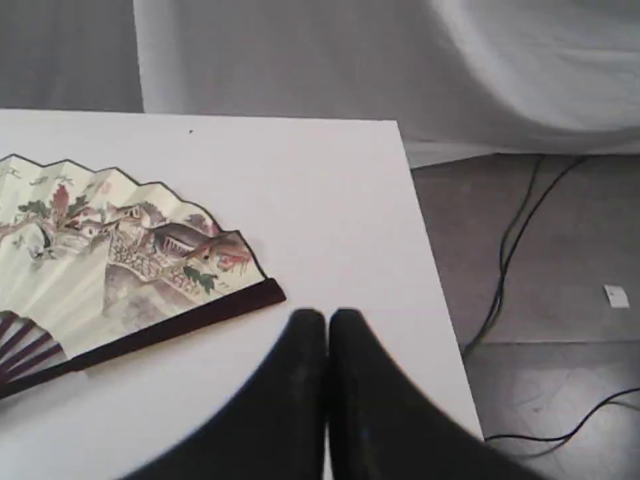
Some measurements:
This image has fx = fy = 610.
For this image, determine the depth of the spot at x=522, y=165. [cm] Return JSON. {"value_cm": 196.1}
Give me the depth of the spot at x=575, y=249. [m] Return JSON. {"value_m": 1.745}
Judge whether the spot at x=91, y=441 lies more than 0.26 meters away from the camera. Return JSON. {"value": true}
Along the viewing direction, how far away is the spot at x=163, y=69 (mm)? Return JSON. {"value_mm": 1463}
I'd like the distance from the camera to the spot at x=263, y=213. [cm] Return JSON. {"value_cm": 67.6}
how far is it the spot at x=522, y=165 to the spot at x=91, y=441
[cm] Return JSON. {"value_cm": 172.9}
